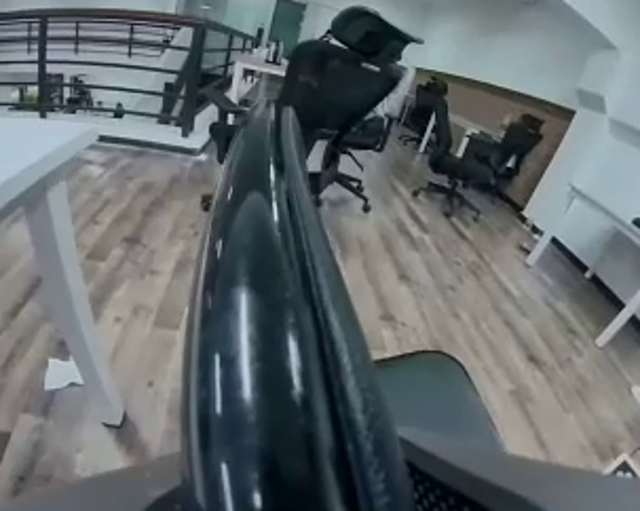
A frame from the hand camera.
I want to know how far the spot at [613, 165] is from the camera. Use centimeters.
249.0
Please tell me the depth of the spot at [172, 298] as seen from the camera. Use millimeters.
1205
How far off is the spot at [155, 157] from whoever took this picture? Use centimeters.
229.0
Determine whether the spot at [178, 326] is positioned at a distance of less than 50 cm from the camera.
no
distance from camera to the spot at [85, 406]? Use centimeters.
76.3
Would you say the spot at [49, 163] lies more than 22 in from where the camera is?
no
